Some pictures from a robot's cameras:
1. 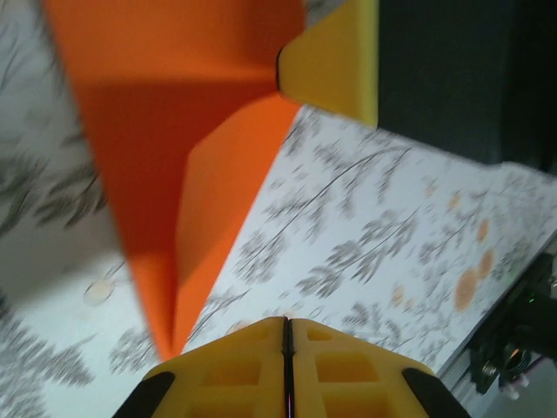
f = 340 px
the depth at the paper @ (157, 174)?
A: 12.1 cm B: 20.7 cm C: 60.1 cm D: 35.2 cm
A

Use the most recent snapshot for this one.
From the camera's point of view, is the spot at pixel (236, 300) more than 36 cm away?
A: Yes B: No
B

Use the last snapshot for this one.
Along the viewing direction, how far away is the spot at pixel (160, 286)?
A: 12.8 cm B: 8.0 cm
A

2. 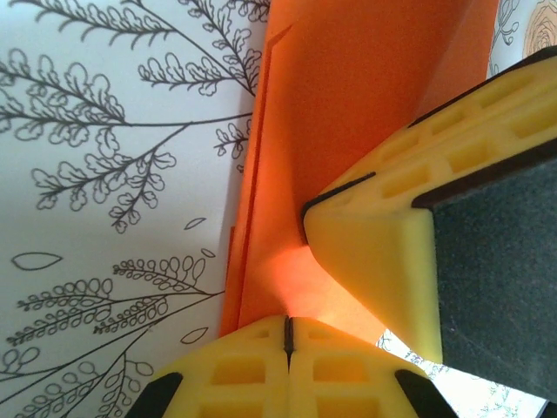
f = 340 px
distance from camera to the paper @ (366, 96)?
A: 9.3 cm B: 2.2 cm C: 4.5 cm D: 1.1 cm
A

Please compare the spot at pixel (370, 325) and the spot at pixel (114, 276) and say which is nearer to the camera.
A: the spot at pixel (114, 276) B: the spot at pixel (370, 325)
A

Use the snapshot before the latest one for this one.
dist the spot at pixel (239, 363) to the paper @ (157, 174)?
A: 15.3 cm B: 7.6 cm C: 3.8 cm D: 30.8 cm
B

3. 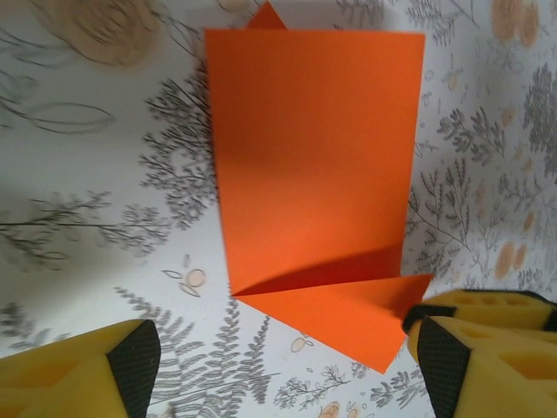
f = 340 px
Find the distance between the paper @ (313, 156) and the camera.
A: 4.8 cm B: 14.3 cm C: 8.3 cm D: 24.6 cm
B

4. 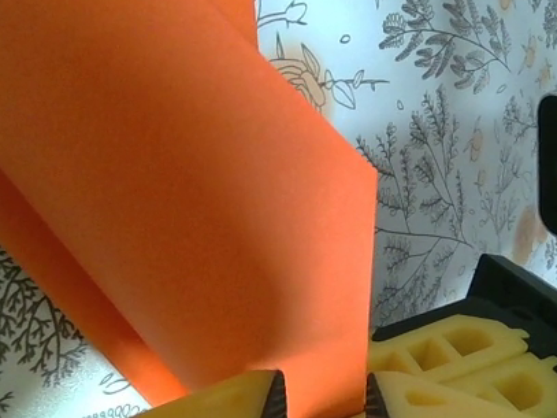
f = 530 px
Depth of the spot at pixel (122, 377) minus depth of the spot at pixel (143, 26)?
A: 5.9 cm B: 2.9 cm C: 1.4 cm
B

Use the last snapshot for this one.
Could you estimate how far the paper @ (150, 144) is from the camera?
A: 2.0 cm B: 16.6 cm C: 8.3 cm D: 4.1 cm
C

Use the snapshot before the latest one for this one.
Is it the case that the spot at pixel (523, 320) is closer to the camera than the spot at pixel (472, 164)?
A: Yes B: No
A

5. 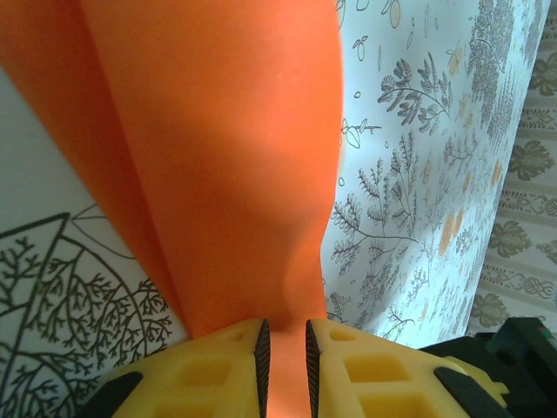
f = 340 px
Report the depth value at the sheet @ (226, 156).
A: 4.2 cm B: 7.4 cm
B

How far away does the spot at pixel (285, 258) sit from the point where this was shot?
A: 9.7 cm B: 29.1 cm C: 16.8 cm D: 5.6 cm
A

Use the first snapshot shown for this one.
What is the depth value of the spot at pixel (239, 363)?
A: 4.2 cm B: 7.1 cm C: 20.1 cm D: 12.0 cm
B

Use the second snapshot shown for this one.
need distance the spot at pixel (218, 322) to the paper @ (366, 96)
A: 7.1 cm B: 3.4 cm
A

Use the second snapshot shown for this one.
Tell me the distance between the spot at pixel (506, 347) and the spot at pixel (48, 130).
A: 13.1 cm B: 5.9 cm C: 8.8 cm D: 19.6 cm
C

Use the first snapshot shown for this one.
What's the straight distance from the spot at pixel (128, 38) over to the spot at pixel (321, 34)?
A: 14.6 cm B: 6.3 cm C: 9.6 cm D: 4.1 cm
B

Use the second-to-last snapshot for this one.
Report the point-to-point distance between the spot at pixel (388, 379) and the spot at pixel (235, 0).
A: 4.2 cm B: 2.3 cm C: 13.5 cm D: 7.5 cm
D

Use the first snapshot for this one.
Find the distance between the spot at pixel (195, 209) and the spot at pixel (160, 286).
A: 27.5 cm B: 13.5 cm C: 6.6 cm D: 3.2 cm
D

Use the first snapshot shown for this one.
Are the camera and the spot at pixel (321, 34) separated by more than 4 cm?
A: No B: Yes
B

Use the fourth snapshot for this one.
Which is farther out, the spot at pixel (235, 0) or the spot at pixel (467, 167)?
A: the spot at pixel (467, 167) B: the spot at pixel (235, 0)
A

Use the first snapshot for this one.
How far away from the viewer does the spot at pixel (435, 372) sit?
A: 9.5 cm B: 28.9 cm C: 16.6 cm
B

